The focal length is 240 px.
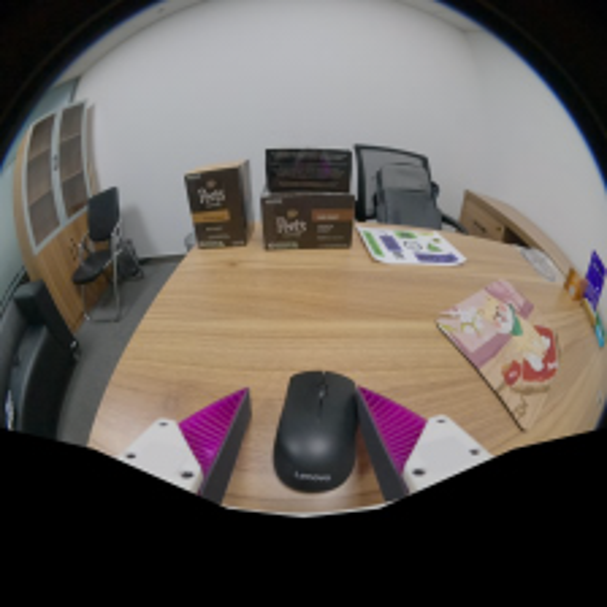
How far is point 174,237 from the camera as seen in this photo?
164.8 centimetres

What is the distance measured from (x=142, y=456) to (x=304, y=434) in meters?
0.105

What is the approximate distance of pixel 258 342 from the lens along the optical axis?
246mm

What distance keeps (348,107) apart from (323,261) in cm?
135.7

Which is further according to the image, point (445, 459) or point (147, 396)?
point (147, 396)

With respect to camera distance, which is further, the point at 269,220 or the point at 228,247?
the point at 228,247

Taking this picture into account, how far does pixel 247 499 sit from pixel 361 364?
0.541ft

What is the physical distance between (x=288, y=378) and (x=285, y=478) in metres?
0.100

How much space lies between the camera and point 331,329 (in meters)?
0.261

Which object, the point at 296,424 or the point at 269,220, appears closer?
the point at 296,424

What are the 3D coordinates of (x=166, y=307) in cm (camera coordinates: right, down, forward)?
(-18.8, 0.7, 28.6)

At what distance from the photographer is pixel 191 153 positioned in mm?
1239

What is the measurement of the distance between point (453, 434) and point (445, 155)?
179.5 cm

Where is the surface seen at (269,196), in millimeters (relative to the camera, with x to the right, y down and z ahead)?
(-51, -159, 329)

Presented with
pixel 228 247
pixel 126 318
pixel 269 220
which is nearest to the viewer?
pixel 269 220

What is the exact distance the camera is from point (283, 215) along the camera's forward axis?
1.147 ft

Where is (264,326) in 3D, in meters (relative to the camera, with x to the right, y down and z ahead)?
(-0.044, 0.027, 0.263)

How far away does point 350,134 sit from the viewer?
1.185 meters

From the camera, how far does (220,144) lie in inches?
48.26

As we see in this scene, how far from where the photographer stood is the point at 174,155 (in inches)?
48.57

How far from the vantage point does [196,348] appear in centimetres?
23.8

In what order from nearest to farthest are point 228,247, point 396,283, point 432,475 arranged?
point 432,475
point 396,283
point 228,247

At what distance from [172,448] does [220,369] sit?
14.8 centimetres
